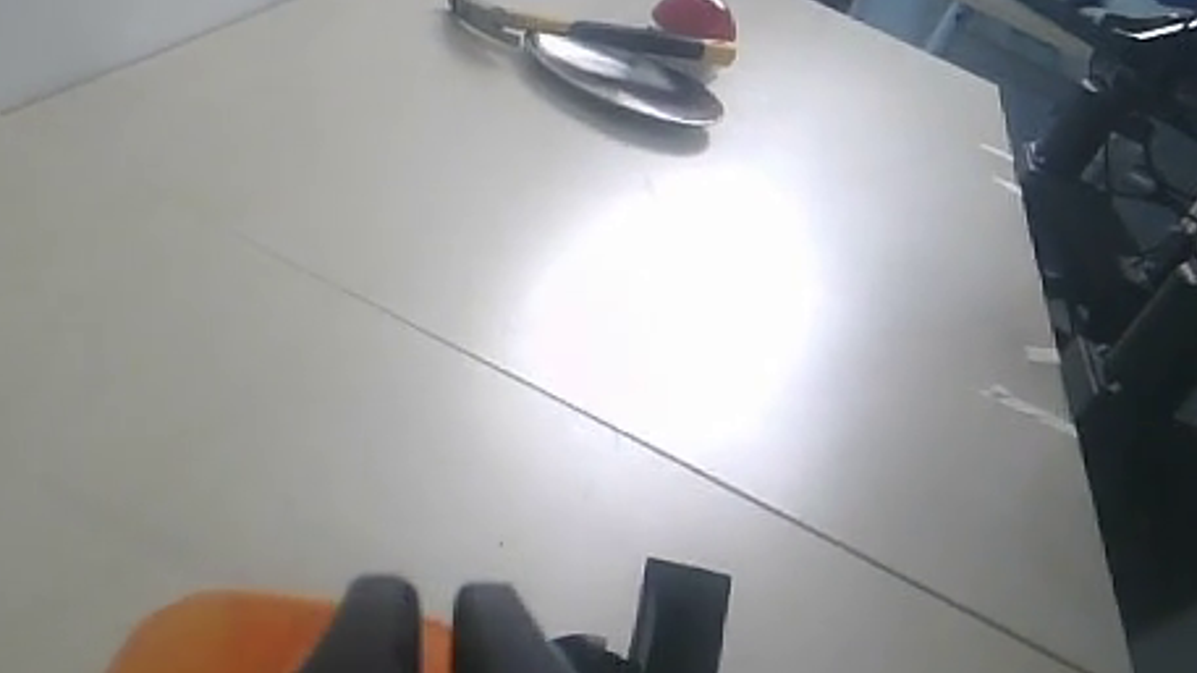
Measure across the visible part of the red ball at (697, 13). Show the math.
True size: about 7.4 cm
Endpoints: (656, 7), (731, 18)
Apparent size = sqrt((731 - 656)^2 + (18 - 7)^2) = 76 px
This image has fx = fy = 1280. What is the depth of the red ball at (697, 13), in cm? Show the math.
Distance from the camera = focal length * true size / apparent size = 1280 * 7.4 / 76 = 124.6 cm
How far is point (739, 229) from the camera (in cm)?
100.3
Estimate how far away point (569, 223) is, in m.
0.897
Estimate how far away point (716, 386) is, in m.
0.782
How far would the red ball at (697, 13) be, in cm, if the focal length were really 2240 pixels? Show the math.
Distance from the camera = focal length * true size / apparent size = 2240 * 7.4 / 76 = 218.1 cm
